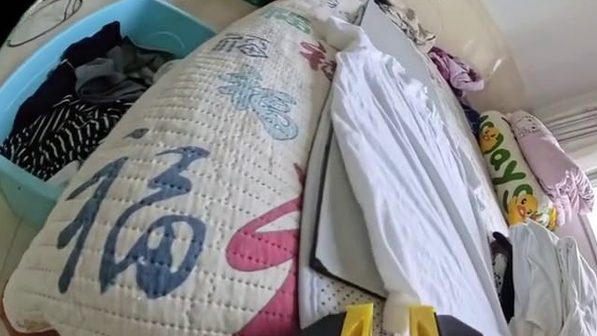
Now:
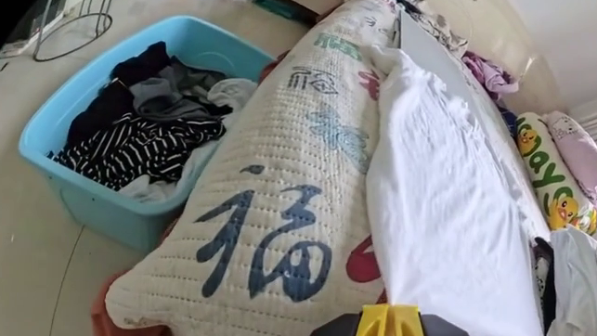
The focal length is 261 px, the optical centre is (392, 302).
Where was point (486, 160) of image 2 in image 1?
[443, 147]
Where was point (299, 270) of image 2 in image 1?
[158, 254]
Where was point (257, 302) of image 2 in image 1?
[108, 298]
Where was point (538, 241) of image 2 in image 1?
[496, 236]
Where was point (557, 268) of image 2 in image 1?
[516, 264]
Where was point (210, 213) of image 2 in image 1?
[80, 188]
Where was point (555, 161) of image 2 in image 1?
[516, 159]
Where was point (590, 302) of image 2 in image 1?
[551, 298]
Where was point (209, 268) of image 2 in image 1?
[65, 256]
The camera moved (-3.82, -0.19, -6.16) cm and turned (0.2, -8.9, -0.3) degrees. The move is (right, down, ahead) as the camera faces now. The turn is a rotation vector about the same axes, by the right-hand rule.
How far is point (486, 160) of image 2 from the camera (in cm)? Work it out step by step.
Same point in image 1: (443, 147)
Lens distortion: too large to triangulate
Depth by eye ≈ 61.5 cm
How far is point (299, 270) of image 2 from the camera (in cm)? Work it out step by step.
Same point in image 1: (158, 254)
Lens distortion: too large to triangulate
Depth by eye ≈ 18.4 cm
